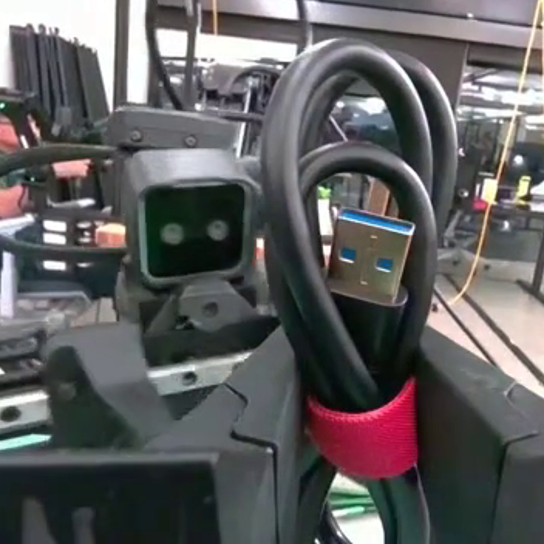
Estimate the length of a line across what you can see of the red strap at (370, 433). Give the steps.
Real size ≈ 1.8 cm
Endpoints: (315, 445), (416, 423)
Size in the image = √((416 − 315)² + (445 − 423)²) = 103 px
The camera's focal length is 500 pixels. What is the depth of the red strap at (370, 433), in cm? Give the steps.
Distance from the camera = focal length × real size / size in the image = 500 × 1.8 / 103 = 8.7 cm
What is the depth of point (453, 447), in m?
0.075
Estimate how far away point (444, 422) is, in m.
0.079
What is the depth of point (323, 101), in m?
0.086
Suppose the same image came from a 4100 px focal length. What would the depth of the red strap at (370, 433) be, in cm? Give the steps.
Distance from the camera = focal length × real size / size in the image = 4100 × 1.8 / 103 = 71.7 cm
